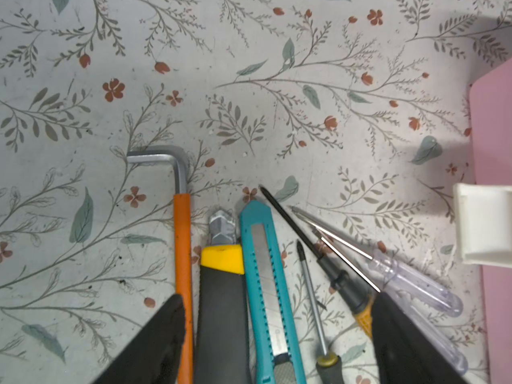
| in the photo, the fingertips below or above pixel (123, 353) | Above. |
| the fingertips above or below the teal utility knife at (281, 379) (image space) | Above. |
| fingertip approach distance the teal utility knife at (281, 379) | 4 centimeters. |
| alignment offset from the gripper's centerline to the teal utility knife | 0 centimeters right / 12 centimeters down. |
